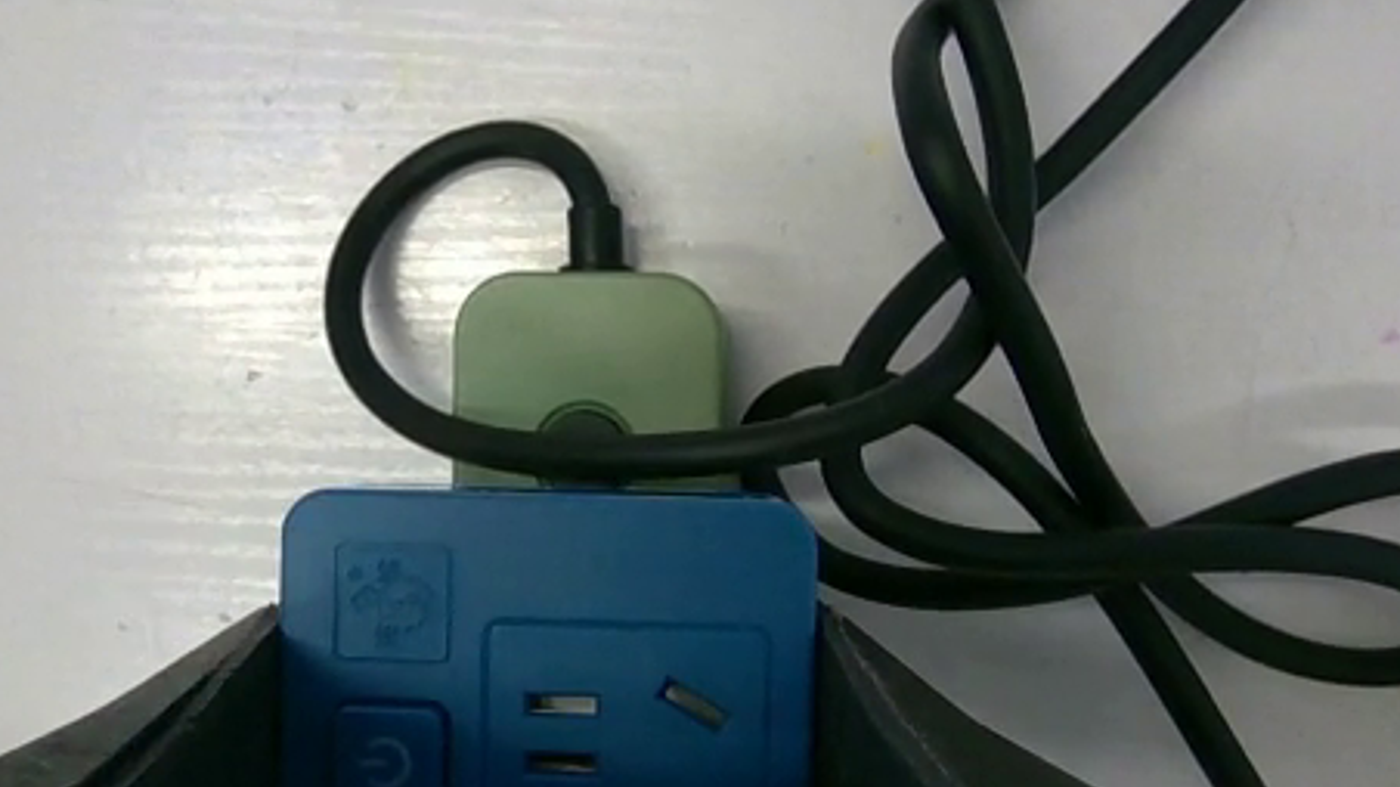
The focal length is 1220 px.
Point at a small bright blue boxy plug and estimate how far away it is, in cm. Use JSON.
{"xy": [549, 689], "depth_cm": 12.9}
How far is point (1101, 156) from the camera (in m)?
0.209
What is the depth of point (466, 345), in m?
0.196
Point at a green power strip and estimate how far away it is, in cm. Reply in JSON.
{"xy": [599, 348], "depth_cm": 19.2}
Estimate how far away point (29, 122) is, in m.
0.231
